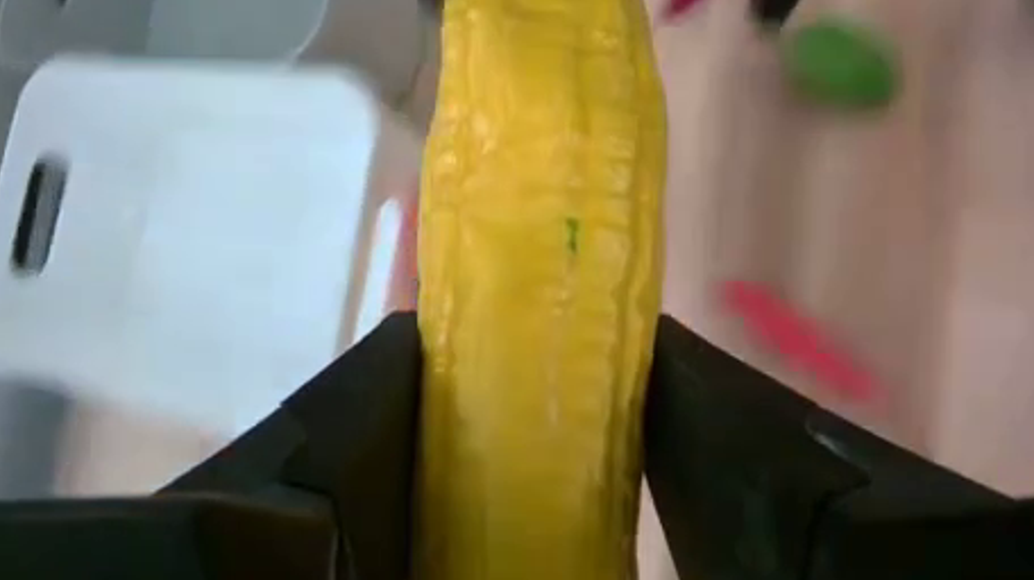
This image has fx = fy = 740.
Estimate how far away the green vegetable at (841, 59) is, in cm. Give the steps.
True size: about 2.9 cm
Opposite edges: (841, 21), (841, 107)
Apparent size = 107 - 21 = 86 px
Depth = focal length * true size / apparent size = 740 * 2.9 / 86 = 25.0 cm
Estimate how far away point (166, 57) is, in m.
0.41
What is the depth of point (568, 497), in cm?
8.4
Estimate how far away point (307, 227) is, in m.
0.35
